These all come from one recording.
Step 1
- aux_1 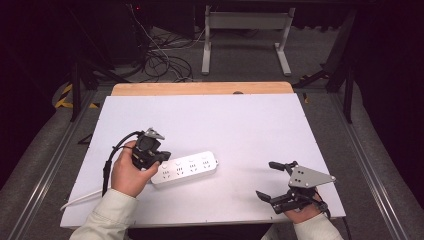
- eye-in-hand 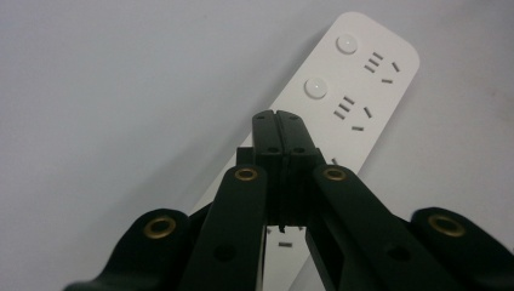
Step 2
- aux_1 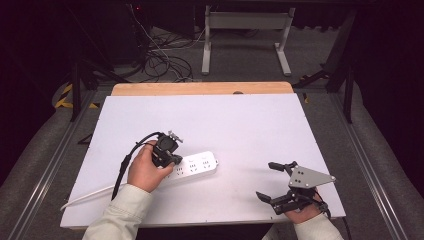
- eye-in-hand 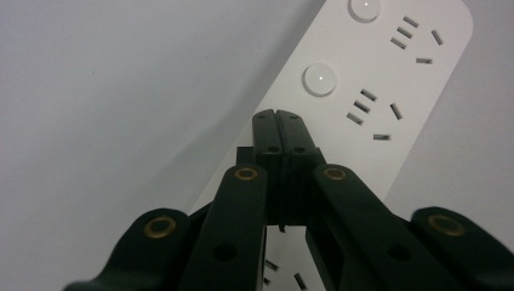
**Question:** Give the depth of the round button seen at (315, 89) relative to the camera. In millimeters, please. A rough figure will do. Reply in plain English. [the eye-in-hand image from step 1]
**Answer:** The camera is 172mm from the round button seen at (315, 89).

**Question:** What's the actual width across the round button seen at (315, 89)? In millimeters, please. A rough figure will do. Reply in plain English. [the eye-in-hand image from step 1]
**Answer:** Probably around 15mm.

